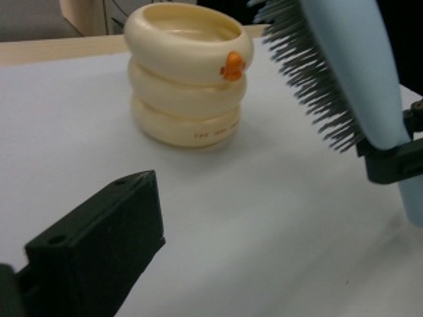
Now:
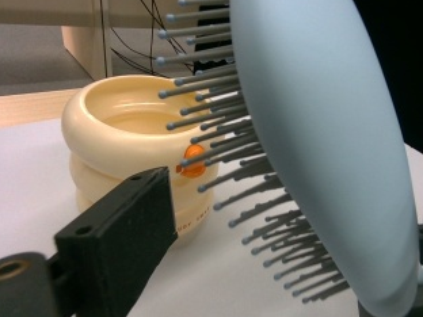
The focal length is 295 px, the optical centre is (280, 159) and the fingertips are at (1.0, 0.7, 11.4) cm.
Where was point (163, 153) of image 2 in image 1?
[210, 57]
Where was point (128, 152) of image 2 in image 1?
[182, 56]
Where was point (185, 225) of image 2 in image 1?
[222, 130]
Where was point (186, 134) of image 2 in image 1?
[227, 43]
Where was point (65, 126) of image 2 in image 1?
[128, 35]
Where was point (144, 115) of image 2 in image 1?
[187, 33]
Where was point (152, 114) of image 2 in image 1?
[193, 33]
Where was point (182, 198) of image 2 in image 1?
[221, 102]
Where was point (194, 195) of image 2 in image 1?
[231, 101]
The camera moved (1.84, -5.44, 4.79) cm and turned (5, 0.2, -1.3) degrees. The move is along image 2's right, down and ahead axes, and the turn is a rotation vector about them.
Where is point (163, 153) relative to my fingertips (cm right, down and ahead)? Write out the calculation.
Same point in image 1: (210, 57)
Lens distortion: small
Without the rotation = (210, 57) rotated by (-5, -0.2, 1.3) degrees = (213, 83)
Disparity in y = 83 - 153 = -70 px
Pixels from centre = 83 - 159 = -76 px
Depth = (focal length * move down - pixels from centre * move ahead) / disparity = (295 * (-5.44) - (-76) * 4.79) / (-70) = (-1604.8 - (-364.04)) / (-70) = -1240.76 / (-70) = 17.7 cm
Right of the camera = (x - centre x) * depth / focal length = (163 - 280) * 17.7 / 295 = -7.0 cm
Down from the camera = (y - centre y) * depth / focal length = (153 - 159) * 17.7 / 295 = -0.4 cm
From the fingertips = (right, down, depth) - fingertips = (-7.0, -0.4, 17.7) - (1.0, 0.7, 11.4) = (-8.0, -1.1, 6.3) cm
Between the fingers? no
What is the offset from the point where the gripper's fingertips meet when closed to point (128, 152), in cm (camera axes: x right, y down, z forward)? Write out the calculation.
Same point in image 1: (182, 56)
Lens distortion: small
Without the rotation = (182, 56) rotated by (-5, -0.2, 1.3) degrees = (185, 82)
Disparity in y = 82 - 152 = -70 px
Pixels from centre = 82 - 159 = -77 px
Depth = (focal length * move down - pixels from centre * move ahead) / disparity = (295 * (-5.44) - (-77) * 4.79) / (-70) = (-1604.8 - (-368.83)) / (-70) = -1235.97 / (-70) = 17.7 cm
Right of the camera = (x - centre x) * depth / focal length = (128 - 280) * 17.7 / 295 = -9.1 cm
Down from the camera = (y - centre y) * depth / focal length = (152 - 159) * 17.7 / 295 = -0.4 cm
From the fingertips = (right, down, depth) - fingertips = (-9.1, -0.4, 17.7) - (1.0, 0.7, 11.4) = (-10.1, -1.1, 6.3) cm
Between the fingers? no
